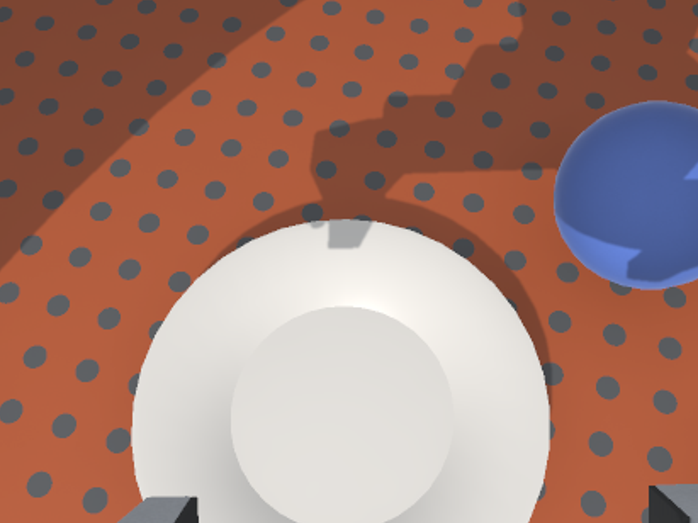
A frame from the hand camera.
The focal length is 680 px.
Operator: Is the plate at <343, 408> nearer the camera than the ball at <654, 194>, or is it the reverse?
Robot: The ball.
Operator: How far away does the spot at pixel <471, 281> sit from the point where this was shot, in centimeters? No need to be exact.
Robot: About 25 cm.
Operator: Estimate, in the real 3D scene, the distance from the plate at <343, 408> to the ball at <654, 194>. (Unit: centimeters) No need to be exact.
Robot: About 13 cm.
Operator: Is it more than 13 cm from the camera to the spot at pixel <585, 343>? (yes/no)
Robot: Yes.
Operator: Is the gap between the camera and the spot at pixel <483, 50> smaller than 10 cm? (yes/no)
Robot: No.
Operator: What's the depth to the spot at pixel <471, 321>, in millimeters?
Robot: About 250 mm.
